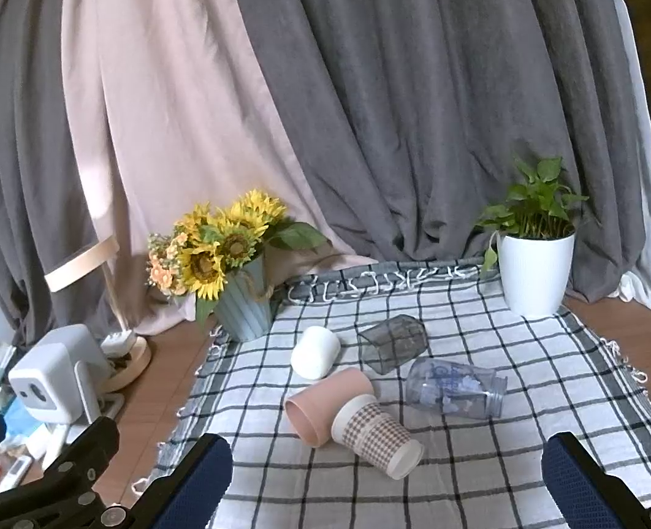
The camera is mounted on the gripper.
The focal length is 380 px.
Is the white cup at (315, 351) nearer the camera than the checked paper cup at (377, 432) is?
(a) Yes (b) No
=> b
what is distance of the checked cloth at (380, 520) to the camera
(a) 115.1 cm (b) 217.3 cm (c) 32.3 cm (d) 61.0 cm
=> c
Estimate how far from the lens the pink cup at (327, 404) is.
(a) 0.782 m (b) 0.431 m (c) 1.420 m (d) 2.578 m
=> b
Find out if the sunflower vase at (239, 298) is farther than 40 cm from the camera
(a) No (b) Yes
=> b
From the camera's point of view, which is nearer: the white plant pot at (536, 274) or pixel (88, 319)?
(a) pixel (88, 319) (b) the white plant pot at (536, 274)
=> b
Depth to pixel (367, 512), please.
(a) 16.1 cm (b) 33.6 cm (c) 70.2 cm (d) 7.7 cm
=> b
